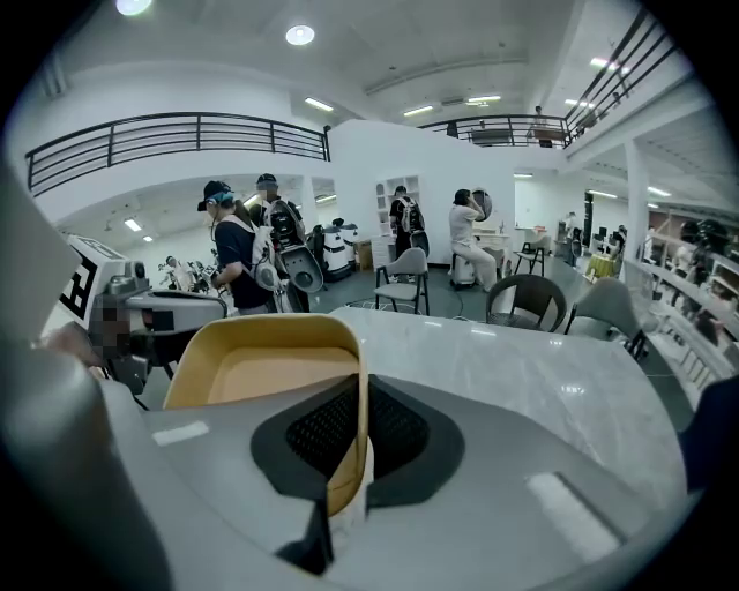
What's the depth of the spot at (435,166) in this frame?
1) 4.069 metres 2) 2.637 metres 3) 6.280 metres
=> 2) 2.637 metres
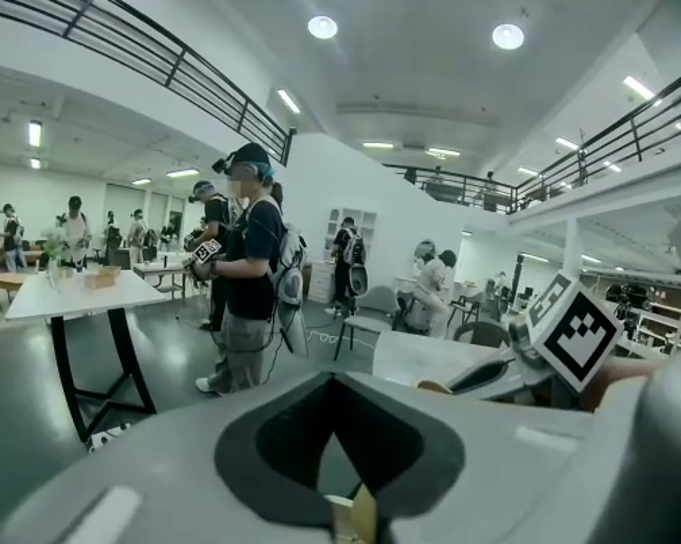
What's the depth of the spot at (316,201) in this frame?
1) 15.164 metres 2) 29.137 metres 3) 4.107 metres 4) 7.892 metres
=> 3) 4.107 metres
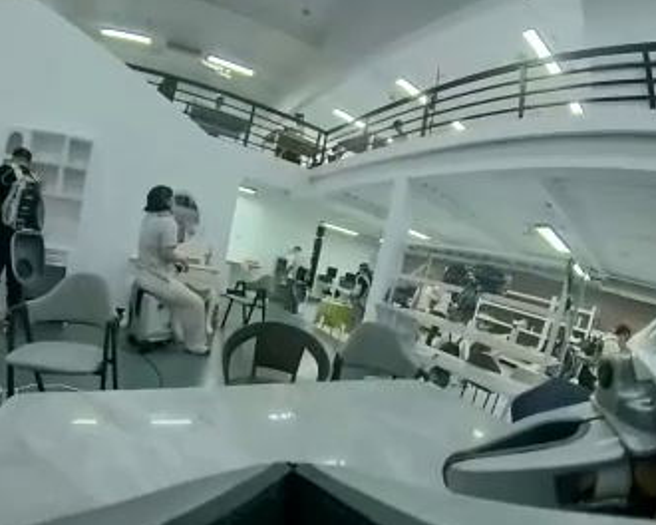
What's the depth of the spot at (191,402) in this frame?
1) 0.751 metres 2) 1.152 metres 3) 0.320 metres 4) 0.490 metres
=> 4) 0.490 metres
